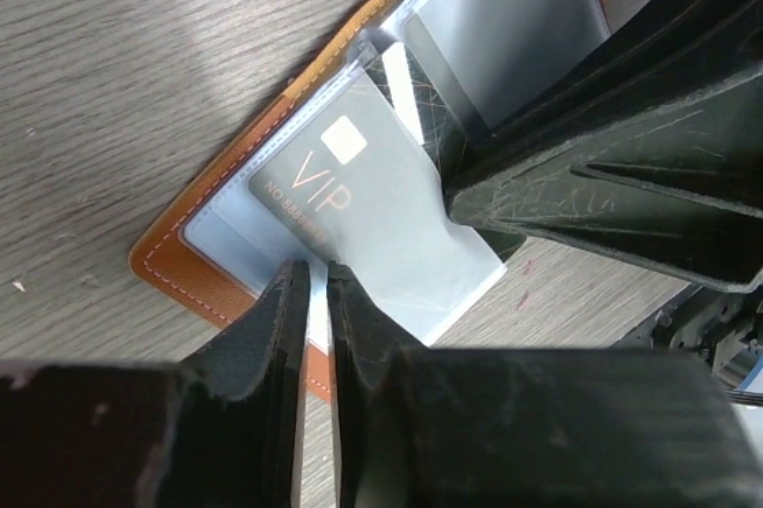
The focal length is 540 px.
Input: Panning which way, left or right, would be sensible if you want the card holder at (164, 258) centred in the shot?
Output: left
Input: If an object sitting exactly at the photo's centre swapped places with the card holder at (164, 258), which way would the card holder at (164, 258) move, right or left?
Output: right
